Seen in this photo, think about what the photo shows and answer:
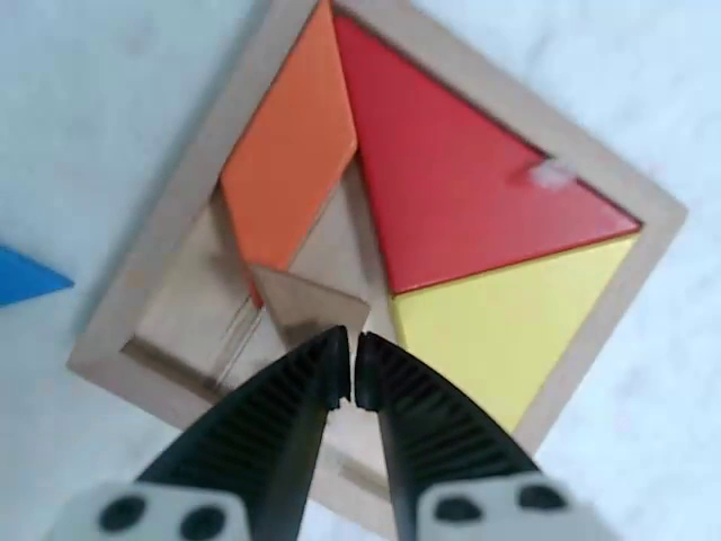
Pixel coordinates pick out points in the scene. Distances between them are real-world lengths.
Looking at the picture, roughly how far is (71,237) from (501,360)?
0.373 ft

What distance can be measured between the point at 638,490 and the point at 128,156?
17.1 centimetres

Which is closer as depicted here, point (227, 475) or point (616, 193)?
point (227, 475)

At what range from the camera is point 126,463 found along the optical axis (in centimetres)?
13.7

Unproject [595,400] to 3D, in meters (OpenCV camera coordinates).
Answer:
(0.065, 0.038, 0.148)

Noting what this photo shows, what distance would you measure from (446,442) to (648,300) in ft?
0.293

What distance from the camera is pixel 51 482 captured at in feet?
0.445

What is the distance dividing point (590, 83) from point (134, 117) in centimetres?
11.5

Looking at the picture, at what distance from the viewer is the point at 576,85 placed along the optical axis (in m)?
0.132

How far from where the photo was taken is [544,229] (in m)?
0.131

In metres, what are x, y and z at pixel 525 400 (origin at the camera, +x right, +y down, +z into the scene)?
(0.041, 0.035, 0.138)

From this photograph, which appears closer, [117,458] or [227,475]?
[227,475]

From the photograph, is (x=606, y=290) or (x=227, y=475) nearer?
(x=227, y=475)

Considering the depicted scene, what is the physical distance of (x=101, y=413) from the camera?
13.4 cm

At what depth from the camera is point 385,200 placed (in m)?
0.125

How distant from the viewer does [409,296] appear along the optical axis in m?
0.130

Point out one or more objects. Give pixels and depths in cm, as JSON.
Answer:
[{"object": "square wooden tray", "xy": [170, 224], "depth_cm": 12.2}, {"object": "orange parallelogram", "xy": [292, 145], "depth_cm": 12.0}]

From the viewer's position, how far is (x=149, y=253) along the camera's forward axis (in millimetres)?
123
